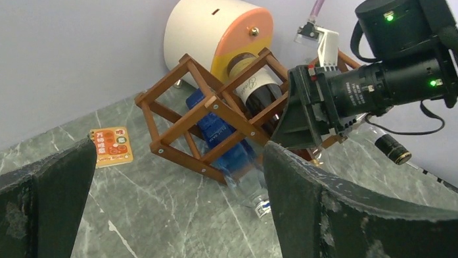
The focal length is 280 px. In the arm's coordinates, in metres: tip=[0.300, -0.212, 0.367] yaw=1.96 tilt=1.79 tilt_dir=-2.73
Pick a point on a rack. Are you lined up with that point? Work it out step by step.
Rack: pixel (201, 110)
Spot straight below the gripper: below the picture
Offset right in the picture ≈ 0.034 m
Offset up in the picture ≈ 0.217 m
Picture right, in the arm's axes = (cos(yaw), sin(yaw)) = (cos(1.96), sin(1.96)) = (-0.379, 0.925)
Picture up, in the arm's axes = (-sin(yaw), cos(yaw)) = (-0.925, -0.379)
Move = offset right × picture right + offset up × picture up = 0.034 × (-0.379, 0.925) + 0.217 × (-0.925, -0.379) = (-0.214, -0.051) m
New position = tip + move = (0.300, -0.212) + (-0.214, -0.051) = (0.086, -0.263) m
Length of the move = √((-0.214)² + (-0.051)²) = 0.220 m
Lined up (within 0.02 m)? 0.220 ≥ 0.02, so no
